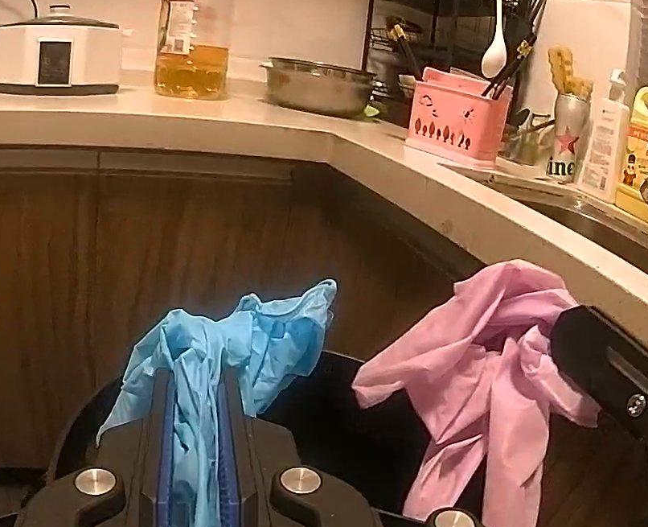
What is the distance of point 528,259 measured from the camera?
0.389 m

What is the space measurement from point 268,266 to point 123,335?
26.6cm

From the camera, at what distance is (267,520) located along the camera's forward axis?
2.85 inches

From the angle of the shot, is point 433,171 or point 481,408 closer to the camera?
point 481,408

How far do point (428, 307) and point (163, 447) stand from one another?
499 millimetres

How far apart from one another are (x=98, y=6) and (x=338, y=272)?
85.0 cm

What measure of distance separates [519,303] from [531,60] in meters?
1.126

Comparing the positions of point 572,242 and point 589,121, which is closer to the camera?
point 572,242

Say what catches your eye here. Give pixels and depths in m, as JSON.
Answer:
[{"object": "pink glove", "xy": [474, 374], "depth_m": 0.135}, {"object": "wooden counter", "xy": [119, 117], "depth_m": 0.613}, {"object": "black bin", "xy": [328, 374], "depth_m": 0.315}, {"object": "blue glove", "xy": [213, 374], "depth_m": 0.112}]

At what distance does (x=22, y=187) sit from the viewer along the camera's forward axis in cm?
60.3

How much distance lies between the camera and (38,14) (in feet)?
3.013

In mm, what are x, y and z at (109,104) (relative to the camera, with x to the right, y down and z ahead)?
(-317, -248, 680)

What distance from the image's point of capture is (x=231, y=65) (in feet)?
3.850

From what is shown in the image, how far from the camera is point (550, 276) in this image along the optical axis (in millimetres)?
143

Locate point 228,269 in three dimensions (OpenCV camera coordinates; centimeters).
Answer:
(-15.3, 0.9, 78.8)

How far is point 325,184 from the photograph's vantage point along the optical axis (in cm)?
79.1

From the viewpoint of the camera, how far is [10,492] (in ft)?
2.529
